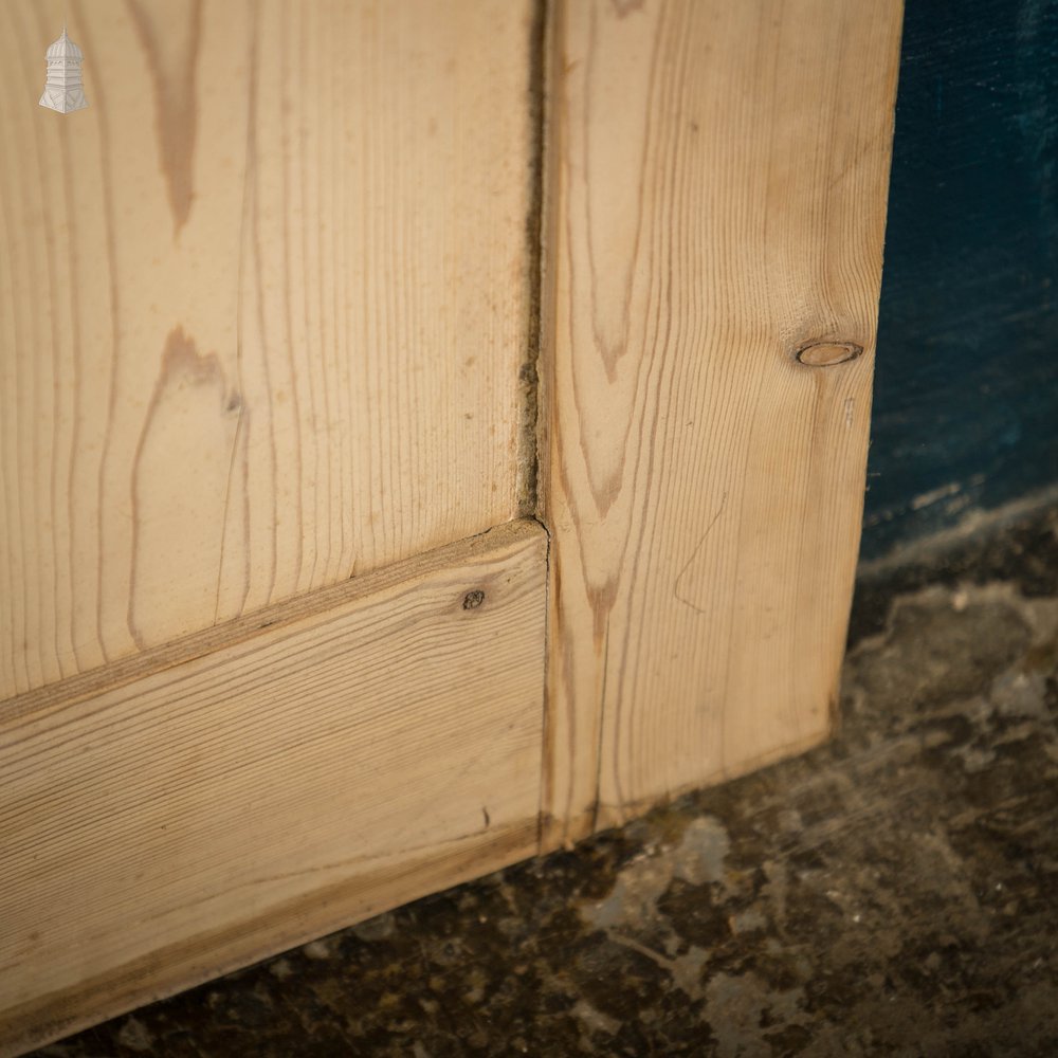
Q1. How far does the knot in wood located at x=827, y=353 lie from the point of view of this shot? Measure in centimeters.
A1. Approximately 65.1 cm.

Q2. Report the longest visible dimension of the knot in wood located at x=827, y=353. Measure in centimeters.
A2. Approximately 2.0 cm.

